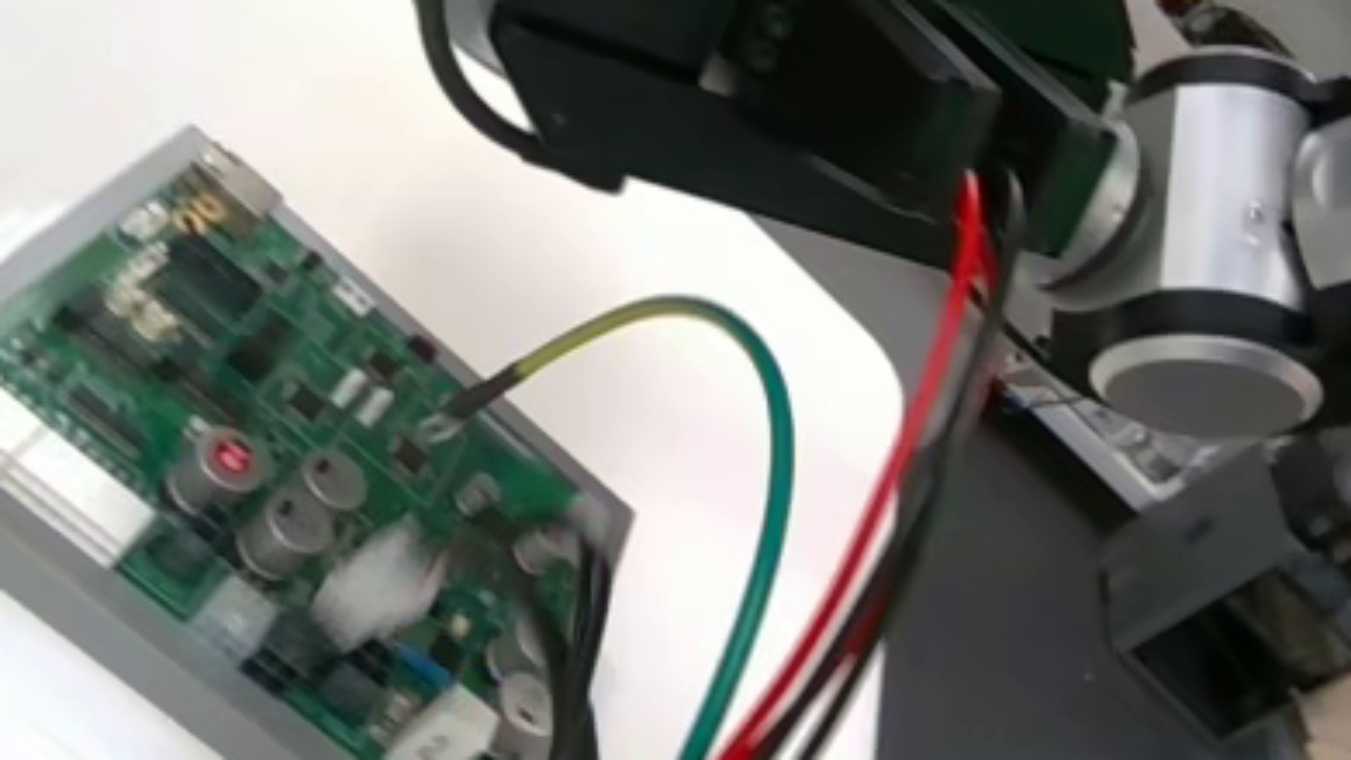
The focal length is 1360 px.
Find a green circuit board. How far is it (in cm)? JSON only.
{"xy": [202, 305], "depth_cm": 37.0}
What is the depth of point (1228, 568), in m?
2.819
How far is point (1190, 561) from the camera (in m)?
2.924
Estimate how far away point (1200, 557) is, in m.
2.896
